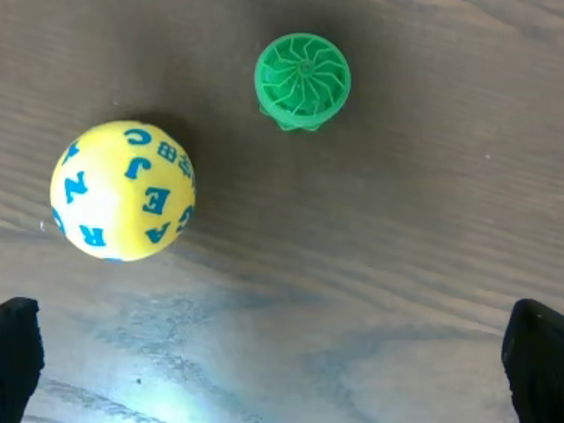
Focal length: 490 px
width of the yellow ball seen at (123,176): 6.1 cm
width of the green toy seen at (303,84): 5.0 cm
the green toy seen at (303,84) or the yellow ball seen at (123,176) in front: The yellow ball
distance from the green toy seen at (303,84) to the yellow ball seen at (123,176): 10.5 cm
